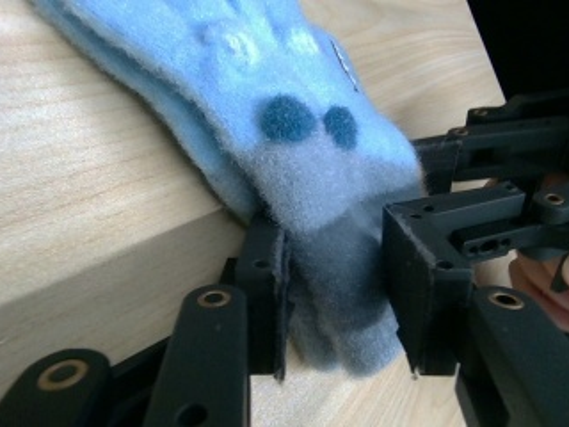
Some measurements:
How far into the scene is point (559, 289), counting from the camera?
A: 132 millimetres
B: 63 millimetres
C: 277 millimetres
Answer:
A
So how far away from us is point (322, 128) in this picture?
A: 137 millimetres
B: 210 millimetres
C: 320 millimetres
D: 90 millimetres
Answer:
D
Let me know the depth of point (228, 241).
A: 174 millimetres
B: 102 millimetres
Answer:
B
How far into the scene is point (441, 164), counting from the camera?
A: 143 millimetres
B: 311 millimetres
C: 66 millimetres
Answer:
A
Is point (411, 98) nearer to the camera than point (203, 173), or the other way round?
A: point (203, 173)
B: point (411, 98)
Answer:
A
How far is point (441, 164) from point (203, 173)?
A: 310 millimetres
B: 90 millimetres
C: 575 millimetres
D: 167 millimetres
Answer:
B
